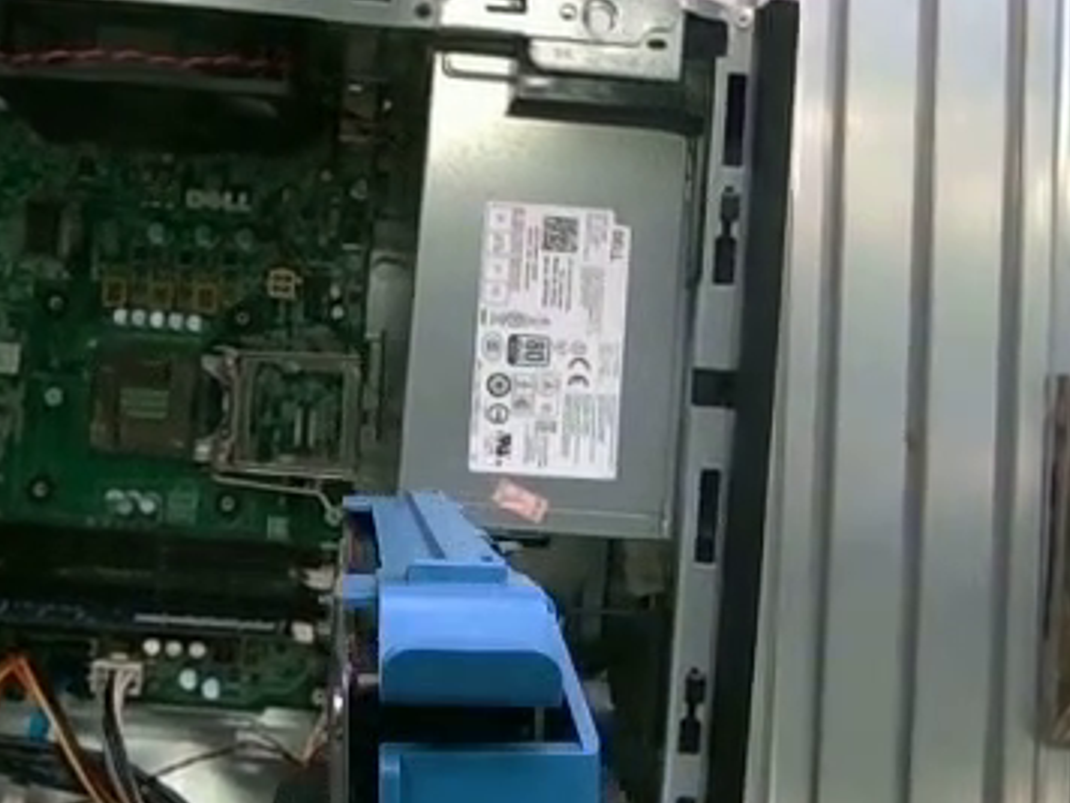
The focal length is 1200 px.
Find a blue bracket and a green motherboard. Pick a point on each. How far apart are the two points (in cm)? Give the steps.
Blue bracket: at (491, 750), depth ~ 11.2 cm
Green motherboard: at (70, 368), depth ~ 47.8 cm
Difference in the image plane ~ 13.2 cm
Depth difference = 47.8 - 11.2 = 36.6 cm
Total distance = sqrt(difference in the image plane**2 + depth difference**2) = sqrt(13.2**2 + 36.6**2) = 38.9 cm
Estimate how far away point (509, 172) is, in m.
0.344
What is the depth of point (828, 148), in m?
0.512
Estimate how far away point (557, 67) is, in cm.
33.5
